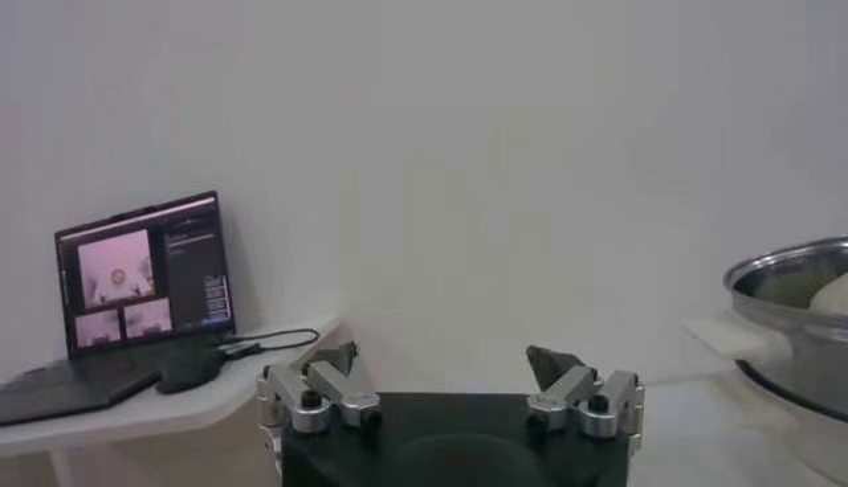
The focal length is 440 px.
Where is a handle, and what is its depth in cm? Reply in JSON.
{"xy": [740, 340], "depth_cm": 33.3}
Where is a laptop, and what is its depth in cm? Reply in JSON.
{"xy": [142, 260], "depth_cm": 77.9}
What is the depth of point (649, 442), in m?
0.548
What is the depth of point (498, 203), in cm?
71.7
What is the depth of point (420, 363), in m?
0.758
